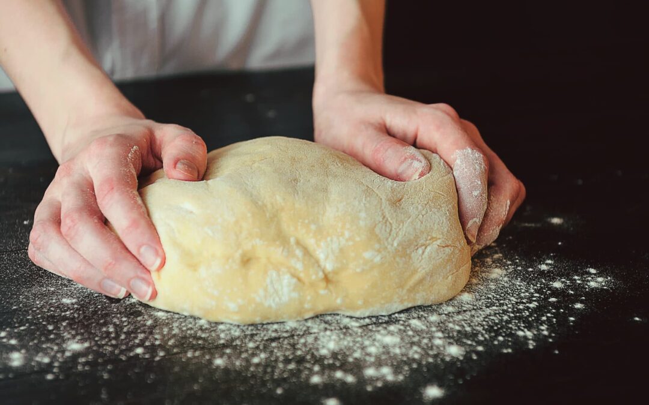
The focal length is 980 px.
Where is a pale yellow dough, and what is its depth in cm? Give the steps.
Position in the image: (303, 235)
Endpoints: (158, 233), (462, 237)
Size in the image = √((462 - 158)² + (237 - 233)²) = 304 px
Actual size ≈ 18.5 cm
Distance from the camera = focal length · actual size / size in the image = 980 · 18.5 / 304 = 59.6 cm
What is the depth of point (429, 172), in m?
0.65
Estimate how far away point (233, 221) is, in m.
0.59
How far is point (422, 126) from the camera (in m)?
0.69
